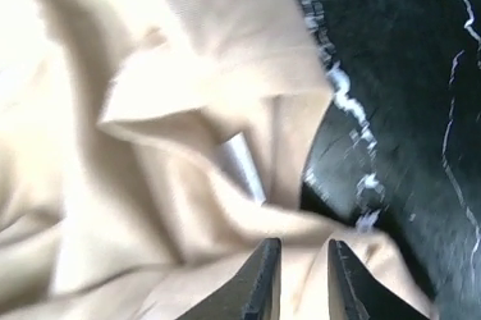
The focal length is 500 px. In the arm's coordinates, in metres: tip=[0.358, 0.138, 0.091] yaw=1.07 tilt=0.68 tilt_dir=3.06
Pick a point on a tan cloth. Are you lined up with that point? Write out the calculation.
Tan cloth: pixel (126, 22)
Spot straight below the gripper: (360, 188)
Error right in the image ≈ -0.100 m
Error up in the image ≈ 0.072 m
Image right, in the arm's axes = (cos(yaw), sin(yaw)) = (cos(1.07), sin(1.07)) = (0.480, 0.877)
Image up, in the arm's axes = (-sin(yaw), cos(yaw)) = (-0.877, 0.480)
Move = error right × image right + error up × image up = -0.100 × (0.480, 0.877) + 0.072 × (-0.877, 0.480) = (-0.111, -0.053) m
Goal = tip + move = (0.358, 0.138) + (-0.111, -0.053) = (0.247, 0.085) m
Distance to move = √((-0.111)² + (-0.053)²) = 0.123 m
Lined up (within 0.02 m)? 0.123 ≥ 0.02, so no
